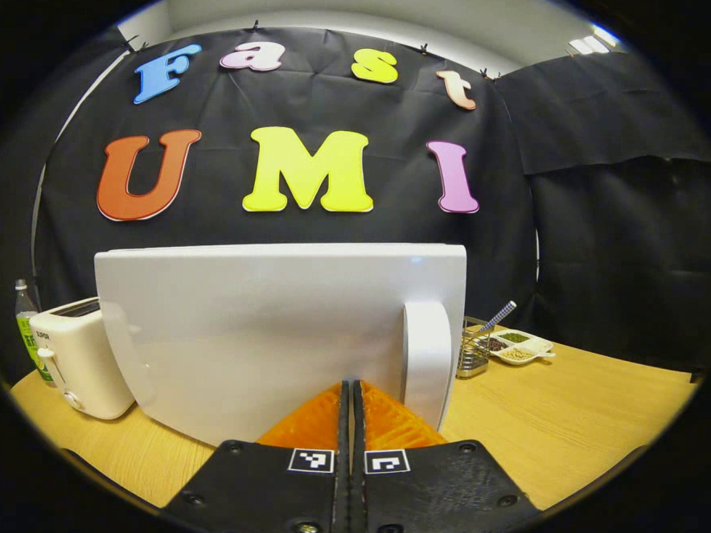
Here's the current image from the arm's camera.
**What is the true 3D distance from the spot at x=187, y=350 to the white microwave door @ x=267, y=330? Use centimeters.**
Estimated: 6.0 cm.

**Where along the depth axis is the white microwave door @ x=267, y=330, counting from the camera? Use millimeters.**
Somewhere near 130 mm.

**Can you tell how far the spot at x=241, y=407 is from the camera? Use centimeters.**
Depth: 13.4 cm.

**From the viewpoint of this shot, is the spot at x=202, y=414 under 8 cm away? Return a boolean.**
false

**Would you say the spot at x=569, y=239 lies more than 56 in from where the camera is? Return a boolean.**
false

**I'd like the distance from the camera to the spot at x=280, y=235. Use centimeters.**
57.5 cm or so.

